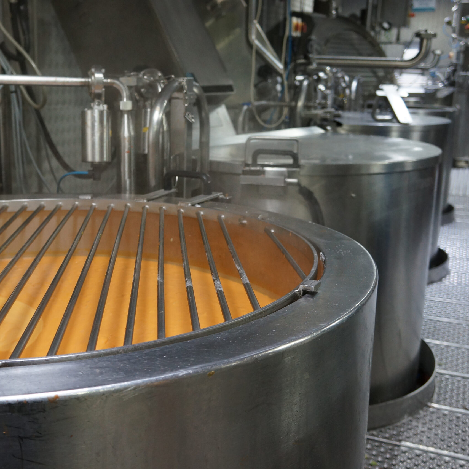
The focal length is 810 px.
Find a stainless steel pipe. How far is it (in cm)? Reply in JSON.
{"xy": [71, 82], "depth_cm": 266.0}
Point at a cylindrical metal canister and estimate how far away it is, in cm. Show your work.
Position in the image: (361, 212)
Endpoints: (293, 130), (416, 380)
Span in pixels = √((416 - 293)² + (380 - 130)²) = 279 px
Actual span ≈ 108.3 cm
Depth = focal length · actual span / span in pixels = 810 · 108.3 / 279 = 314.4 cm
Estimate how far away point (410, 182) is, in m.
3.127
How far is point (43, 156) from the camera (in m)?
3.899
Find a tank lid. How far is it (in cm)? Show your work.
Position in the image: (333, 153)
Endpoints: (211, 155), (439, 153)
Span in pixels = √((439 - 211)² + (155 - 153)²) = 228 px
Actual span ≈ 91.6 cm
Depth = focal length · actual span / span in pixels = 810 · 91.6 / 228 = 325.4 cm
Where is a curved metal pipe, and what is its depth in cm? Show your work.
Position in the image: (378, 60)
Endpoints: (314, 63), (428, 50)
Span in pixels = √((428 - 314)² + (63 - 50)²) = 115 px
Actual span ≈ 66.4 cm
Depth = focal length · actual span / span in pixels = 810 · 66.4 / 115 = 467.7 cm
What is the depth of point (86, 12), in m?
3.695
